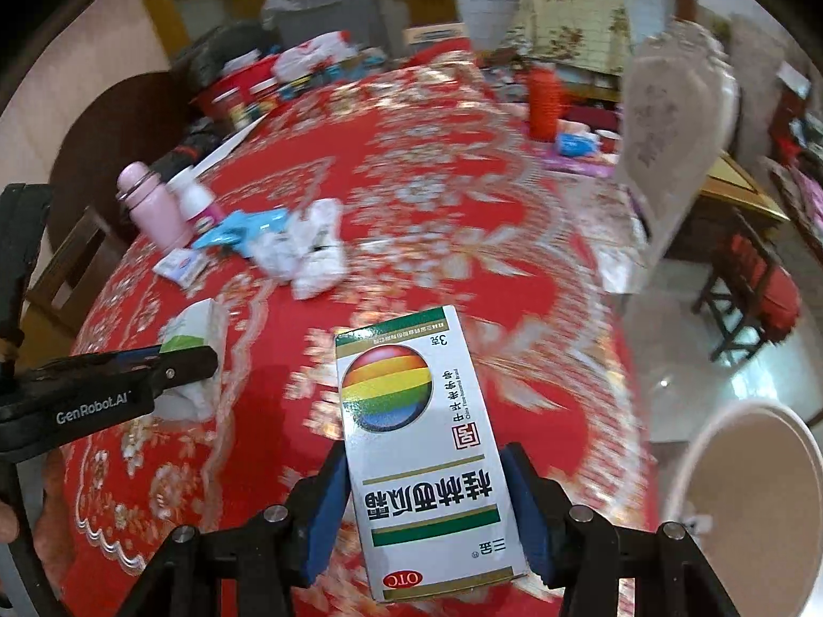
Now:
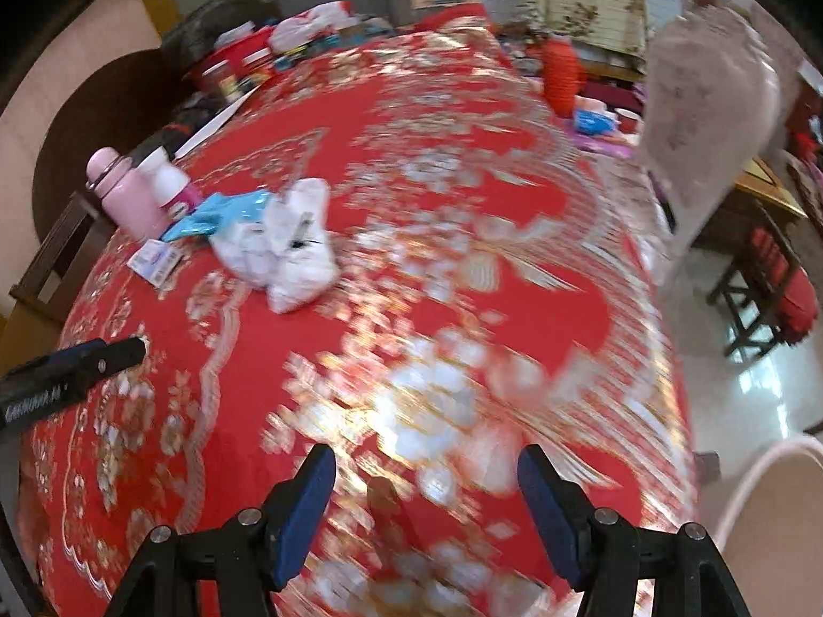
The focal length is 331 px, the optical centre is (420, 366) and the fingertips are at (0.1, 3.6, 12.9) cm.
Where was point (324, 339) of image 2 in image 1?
[337, 317]
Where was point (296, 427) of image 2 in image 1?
[316, 379]
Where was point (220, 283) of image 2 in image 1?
[247, 282]
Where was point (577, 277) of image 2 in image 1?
[531, 267]
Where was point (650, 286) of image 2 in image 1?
[595, 272]
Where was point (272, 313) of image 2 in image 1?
[295, 300]
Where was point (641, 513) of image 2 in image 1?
[587, 432]
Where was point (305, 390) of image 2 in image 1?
[322, 353]
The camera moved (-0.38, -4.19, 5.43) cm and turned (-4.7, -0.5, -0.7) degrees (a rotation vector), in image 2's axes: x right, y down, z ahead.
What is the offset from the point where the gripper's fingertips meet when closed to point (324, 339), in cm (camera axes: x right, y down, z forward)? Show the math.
Same point in image 1: (337, 317)
Lens distortion: small
With the camera's turn undone = (337, 317) rotated by (4.7, 0.5, 0.7) degrees = (340, 288)
Shift in y = 288 - 339 = -51 px
Pixels from centre = 288 - 366 = -78 px
Depth = (focal length * move down - pixels from centre * move ahead) / shift = (331 * (-4.19) - (-78) * 5.43) / (-51) = (-1386.89 - (-423.54)) / (-51) = -963.35 / (-51) = 18.9 cm
Right of the camera ≈ -5.7 cm
Down from the camera ≈ -1.6 cm
Offset = (right, down, depth) - fingertips = (-5.7, -1.6, 18.9) - (0.1, 3.6, 12.9) = (-5.8, -5.2, 6.0) cm
Between the fingers? no
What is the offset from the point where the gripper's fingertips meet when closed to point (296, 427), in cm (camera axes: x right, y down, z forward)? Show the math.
Same point in image 1: (316, 379)
Lens distortion: small
With the camera's turn undone = (316, 379) rotated by (4.7, 0.5, 0.7) degrees = (319, 351)
Shift in y = 351 - 427 = -76 px
Pixels from centre = 351 - 366 = -15 px
Depth = (focal length * move down - pixels from centre * move ahead) / shift = (331 * (-4.19) - (-15) * 5.43) / (-76) = (-1386.89 - (-81.45)) / (-76) = -1305.44 / (-76) = 17.2 cm
Right of the camera ≈ -6.9 cm
Down from the camera ≈ 3.4 cm
Offset = (right, down, depth) - fingertips = (-6.9, 3.4, 17.2) - (0.1, 3.6, 12.9) = (-7.0, -0.2, 4.3) cm
Between the fingers? no
